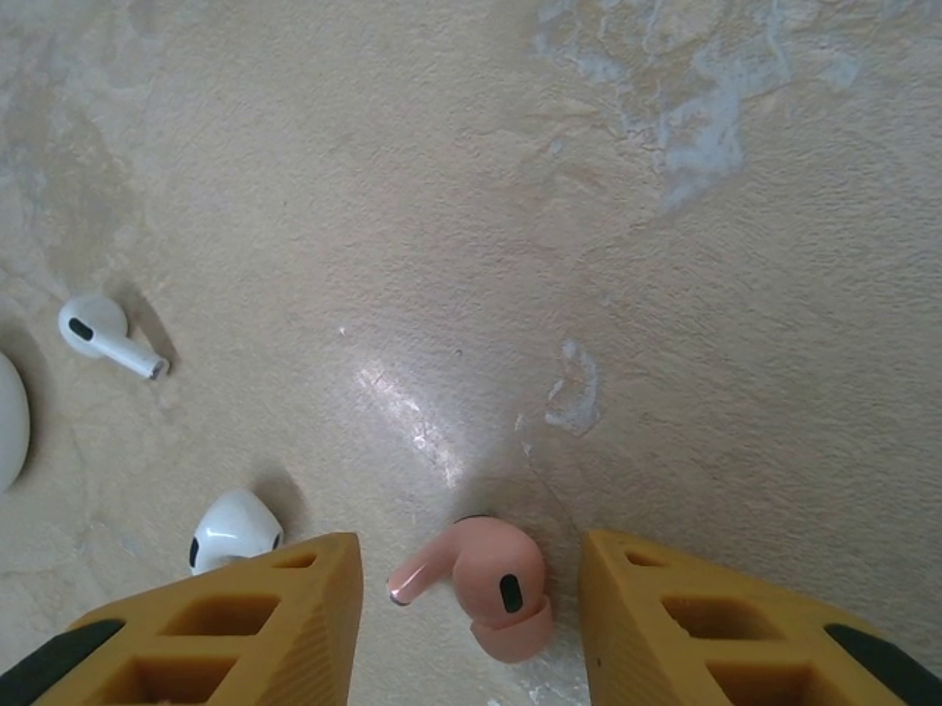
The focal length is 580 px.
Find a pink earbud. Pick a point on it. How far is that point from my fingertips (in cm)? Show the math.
Where the fingertips would meet: at (471, 558), depth ≈ 9.4 cm
Pink earbud: at (495, 565), depth ≈ 9.2 cm
Forward = object depth - fingertip depth = 9.2 - 9.4 = -0.2 cm
Right of the fingertips ≈ 0.4 cm
Down from the fingertips ≈ 0.1 cm
Distance = sqrt(forward^2 + right^2 + down^2) = sqrt((-0.2)^2 + 0.4^2 + 0.1^2) = 0.5 cm
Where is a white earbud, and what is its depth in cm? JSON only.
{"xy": [93, 322], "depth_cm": 13.8}
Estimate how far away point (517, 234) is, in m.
0.099
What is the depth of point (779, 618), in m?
0.065
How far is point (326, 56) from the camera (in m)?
0.118
